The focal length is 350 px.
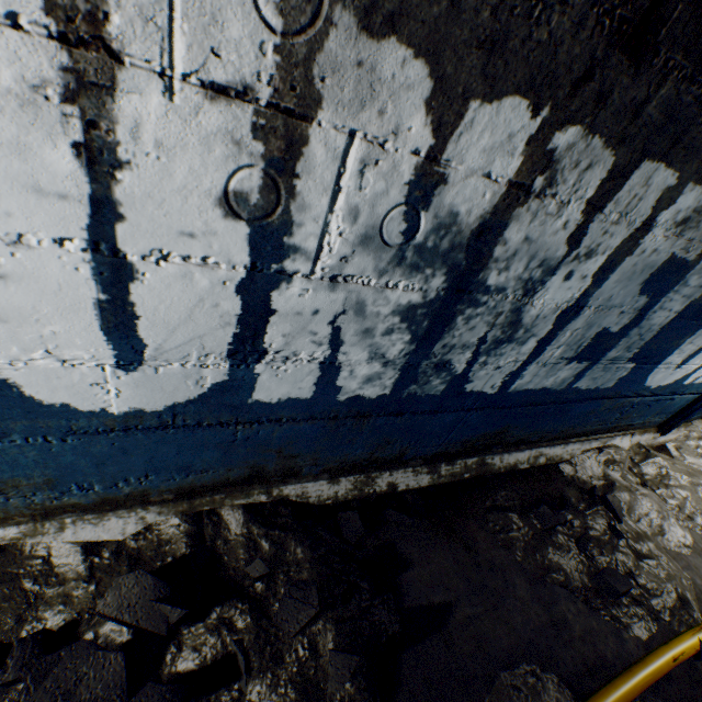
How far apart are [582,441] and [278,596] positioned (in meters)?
2.41

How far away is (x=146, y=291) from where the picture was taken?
0.81 meters

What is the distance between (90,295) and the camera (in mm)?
782

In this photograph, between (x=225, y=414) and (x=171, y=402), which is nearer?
(x=171, y=402)

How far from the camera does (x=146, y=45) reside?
544 millimetres

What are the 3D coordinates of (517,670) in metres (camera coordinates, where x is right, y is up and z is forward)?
(0.71, -1.37, 1.51)

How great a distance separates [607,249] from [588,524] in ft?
5.84

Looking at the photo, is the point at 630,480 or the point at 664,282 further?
the point at 630,480

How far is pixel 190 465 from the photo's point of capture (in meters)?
1.34

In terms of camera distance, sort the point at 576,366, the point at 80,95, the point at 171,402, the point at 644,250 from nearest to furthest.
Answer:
the point at 80,95 < the point at 171,402 < the point at 644,250 < the point at 576,366

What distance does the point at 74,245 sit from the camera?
703mm

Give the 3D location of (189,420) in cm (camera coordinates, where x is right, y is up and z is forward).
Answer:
(-54, -23, 117)

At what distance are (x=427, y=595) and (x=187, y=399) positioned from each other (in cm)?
141

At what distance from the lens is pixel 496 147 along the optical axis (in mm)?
836

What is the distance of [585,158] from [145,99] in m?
1.03

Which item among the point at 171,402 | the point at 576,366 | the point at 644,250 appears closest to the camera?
the point at 171,402

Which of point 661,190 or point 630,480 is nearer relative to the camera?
point 661,190

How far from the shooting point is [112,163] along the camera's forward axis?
0.63 m

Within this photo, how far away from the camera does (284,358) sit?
110 centimetres

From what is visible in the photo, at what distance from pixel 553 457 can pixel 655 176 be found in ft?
6.62

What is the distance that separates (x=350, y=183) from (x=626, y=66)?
68cm

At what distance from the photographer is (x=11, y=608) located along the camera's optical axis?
113 centimetres

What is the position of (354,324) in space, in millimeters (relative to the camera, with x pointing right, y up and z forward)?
(12, 84, 1094)
